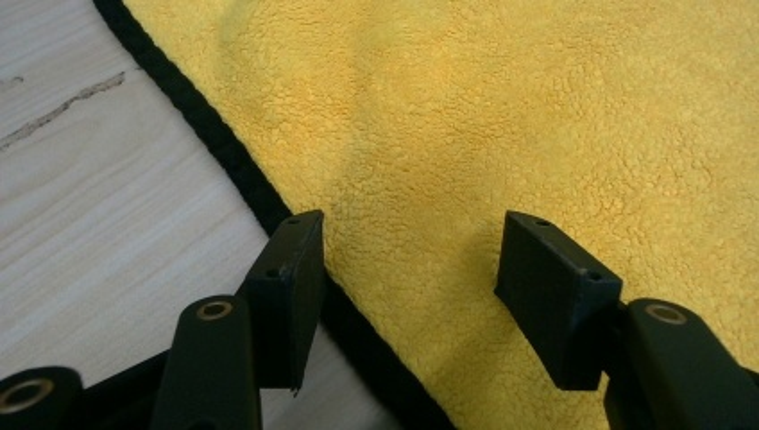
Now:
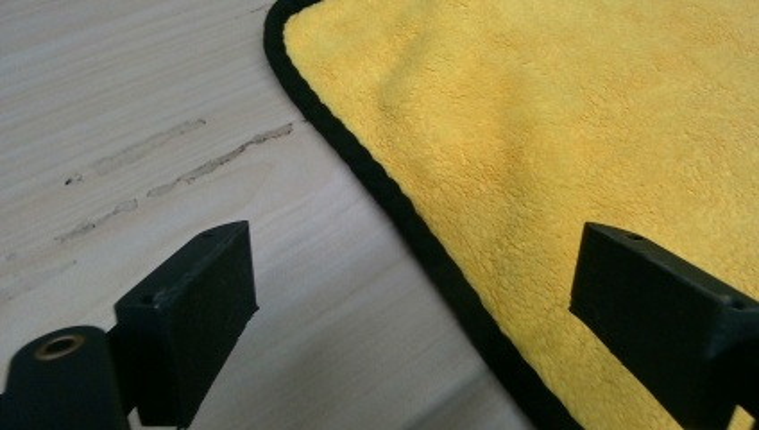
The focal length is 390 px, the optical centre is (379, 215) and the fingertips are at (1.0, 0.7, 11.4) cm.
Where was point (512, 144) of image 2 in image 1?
[363, 71]
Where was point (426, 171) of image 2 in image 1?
[264, 110]
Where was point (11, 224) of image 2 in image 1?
out of view
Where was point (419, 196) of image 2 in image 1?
[255, 140]
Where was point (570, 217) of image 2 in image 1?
[420, 147]
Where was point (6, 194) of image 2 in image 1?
out of view
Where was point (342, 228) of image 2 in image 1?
[173, 183]
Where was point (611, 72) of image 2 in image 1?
out of view
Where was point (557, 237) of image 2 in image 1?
[403, 171]
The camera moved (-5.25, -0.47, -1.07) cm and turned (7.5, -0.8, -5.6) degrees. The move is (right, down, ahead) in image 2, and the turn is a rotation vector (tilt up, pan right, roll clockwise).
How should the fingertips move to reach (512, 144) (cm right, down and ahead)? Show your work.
Match in image 1: (363, 71)
Lens distortion: small
Without the rotation = (363, 71) rotated by (-7.5, 0.8, 5.6) degrees = (380, 126)
Disparity in x = 380 - 512 = -132 px
Pixels from centre = 380 - 379 = 1 px
Depth = (focal length · move right - pixels from centre · move ahead) / disparity = (390 · (-5.25) - 1 · (-1.07)) / (-132) = (-2047.5 - (-1.07)) / (-132) = -2046.43 / (-132) = 15.5 cm
Right of the camera = (x - centre x) · depth / focal length = (512 - 379) · 15.5 / 390 = 5.3 cm
Down from the camera = (y - centre y) · depth / focal length = (144 - 215) · 15.5 / 390 = -2.8 cm
Offset = (right, down, depth) - fingertips = (5.3, -2.8, 15.5) - (1.0, 0.7, 11.4) = (4.3, -3.5, 4.1) cm
Between the fingers? no
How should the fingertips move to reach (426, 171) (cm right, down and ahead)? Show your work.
Match in image 1: (264, 110)
Lens distortion: small
Without the rotation = (264, 110) rotated by (-7.5, 0.8, 5.6) degrees = (281, 153)
Disparity in x = 281 - 426 = -145 px
Pixels from centre = 281 - 379 = -98 px
Depth = (focal length · move right - pixels from centre · move ahead) / disparity = (390 · (-5.25) - (-98) · (-1.07)) / (-145) = (-2047.5 - 104.86) / (-145) = -2152.36 / (-145) = 14.8 cm
Right of the camera = (x - centre x) · depth / focal length = (426 - 379) · 14.8 / 390 = 1.8 cm
Down from the camera = (y - centre y) · depth / focal length = (171 - 215) · 14.8 / 390 = -1.7 cm
Offset = (right, down, depth) - fingertips = (1.8, -1.7, 14.8) - (1.0, 0.7, 11.4) = (0.8, -2.4, 3.4) cm
Between the fingers? no
